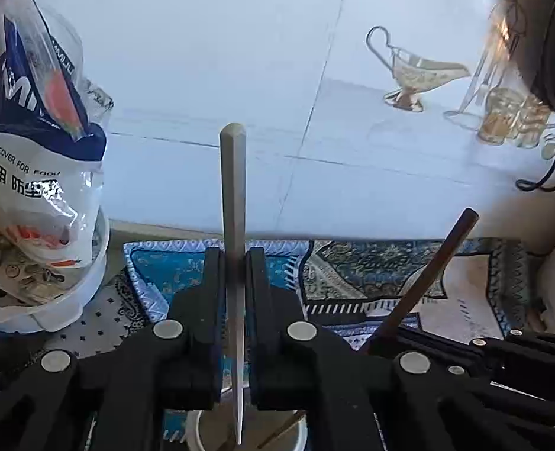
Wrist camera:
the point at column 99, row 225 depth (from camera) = 34 cm.
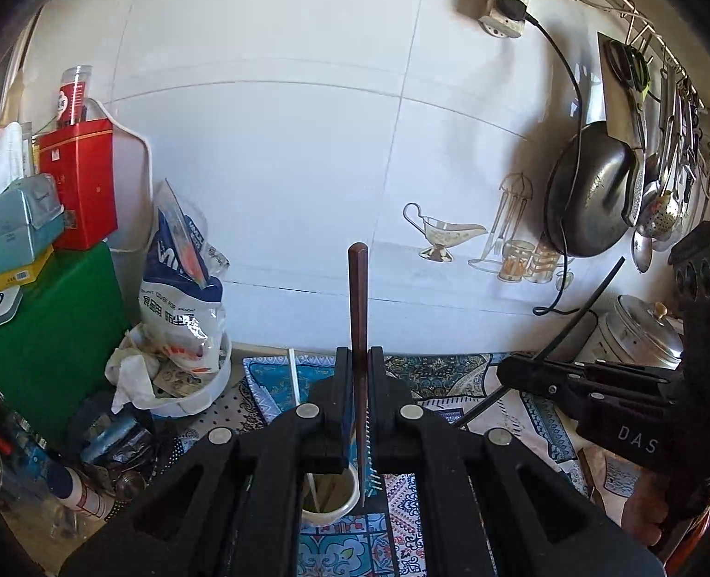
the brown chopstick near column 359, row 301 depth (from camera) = 11 cm.
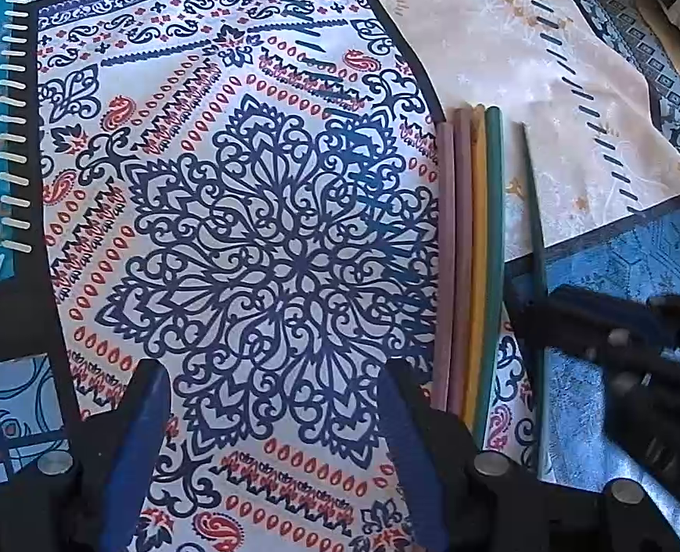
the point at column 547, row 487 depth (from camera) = 8 cm.
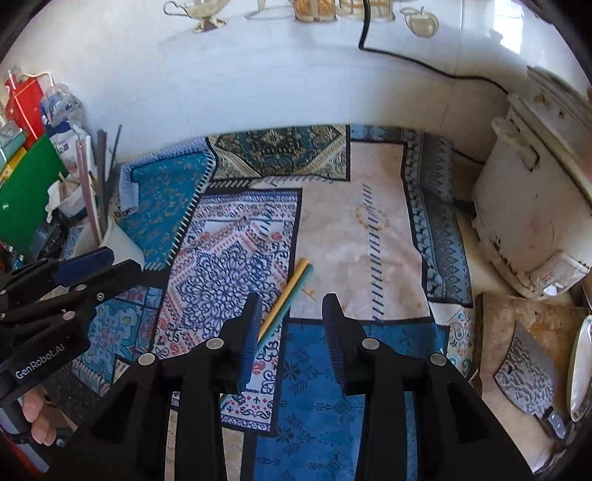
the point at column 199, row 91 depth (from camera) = 29 cm.
